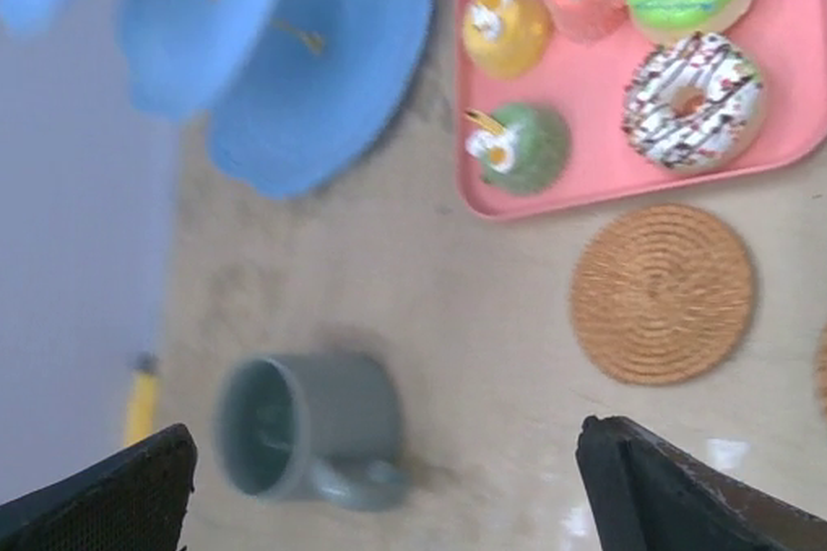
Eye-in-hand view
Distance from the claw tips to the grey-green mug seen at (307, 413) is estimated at 27 cm.
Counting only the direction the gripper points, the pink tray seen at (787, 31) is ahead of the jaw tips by 26 cm.
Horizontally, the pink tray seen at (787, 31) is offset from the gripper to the right.
